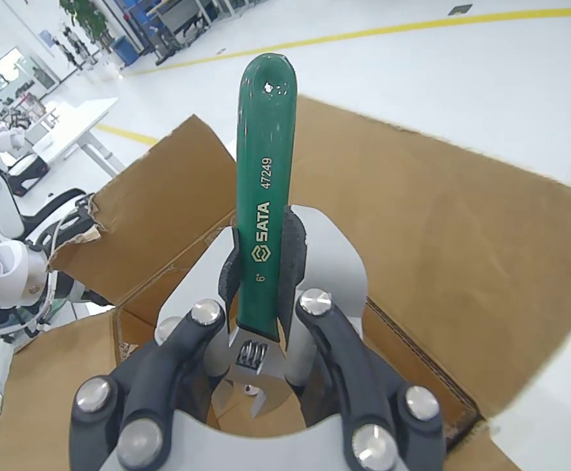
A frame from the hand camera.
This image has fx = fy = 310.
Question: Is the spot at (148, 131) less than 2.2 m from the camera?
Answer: no

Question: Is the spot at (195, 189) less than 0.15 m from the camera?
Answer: no

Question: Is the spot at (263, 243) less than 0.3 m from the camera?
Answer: yes

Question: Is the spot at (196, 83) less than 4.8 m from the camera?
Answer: yes

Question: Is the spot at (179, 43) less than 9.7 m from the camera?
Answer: yes

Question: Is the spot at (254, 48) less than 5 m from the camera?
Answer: yes

